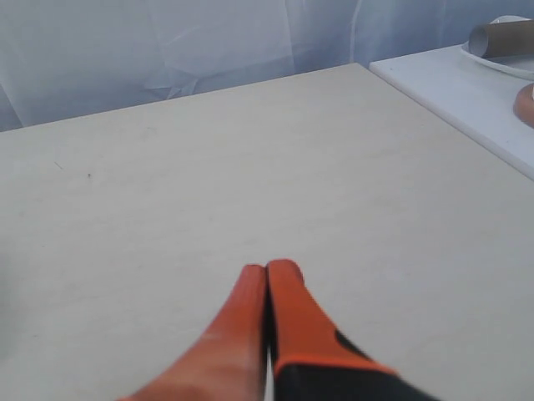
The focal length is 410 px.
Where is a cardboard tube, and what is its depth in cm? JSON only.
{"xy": [505, 39], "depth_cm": 60.8}
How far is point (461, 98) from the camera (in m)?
0.55
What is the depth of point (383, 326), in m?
0.29
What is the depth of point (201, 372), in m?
0.07
